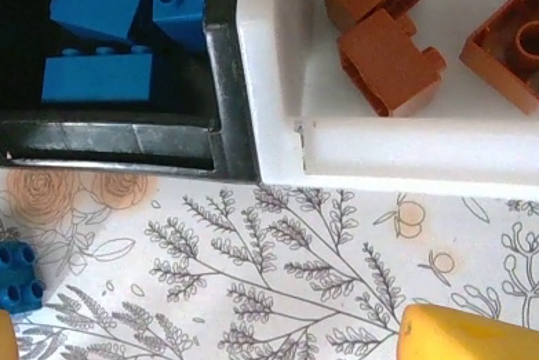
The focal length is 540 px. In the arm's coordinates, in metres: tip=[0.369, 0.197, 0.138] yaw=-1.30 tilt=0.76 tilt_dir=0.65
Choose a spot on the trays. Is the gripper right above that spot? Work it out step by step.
Trays: at (445, 148)
Spot straight below the gripper: (311, 298)
Gap right in the image ≈ 0.050 m
Gap up in the image ≈ 0.045 m
Image right, in the arm's axes = (cos(yaw), sin(yaw)) = (cos(-1.30), sin(-1.30)) = (0.267, -0.964)
Image up, in the arm's axes = (-sin(yaw), cos(yaw)) = (0.964, 0.267)
Move = gap right · image right + gap up · image up = 0.050 · (0.267, -0.964) + 0.045 · (0.964, 0.267) = (0.057, -0.036) m
Goal = tip + move = (0.369, 0.197) + (0.057, -0.036) = (0.426, 0.161) m
Length of the move = √(0.057² + (-0.036)²) = 0.067 m
Lined up (within 0.02 m)? 0.067 ≥ 0.02, so no
